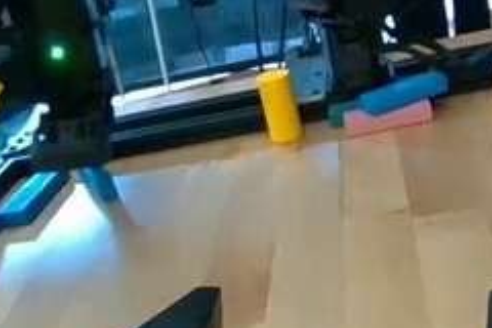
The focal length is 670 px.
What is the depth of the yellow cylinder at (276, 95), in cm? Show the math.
Actual span ~ 6.4 cm
Endpoints: (271, 70), (287, 142)
Apparent span = sqrt((287 - 271)**2 + (142 - 70)**2) = 74 px
Depth = focal length * actual span / apparent span = 670 * 6.4 / 74 = 57.9 cm
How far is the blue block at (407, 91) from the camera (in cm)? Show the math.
Actual span ~ 8.1 cm
Endpoints: (359, 107), (447, 78)
Apparent span = sqrt((447 - 359)**2 + (107 - 78)**2) = 93 px
Depth = focal length * actual span / apparent span = 670 * 8.1 / 93 = 58.4 cm
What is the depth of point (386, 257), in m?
0.406
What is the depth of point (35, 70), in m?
0.488
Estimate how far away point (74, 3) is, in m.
0.474
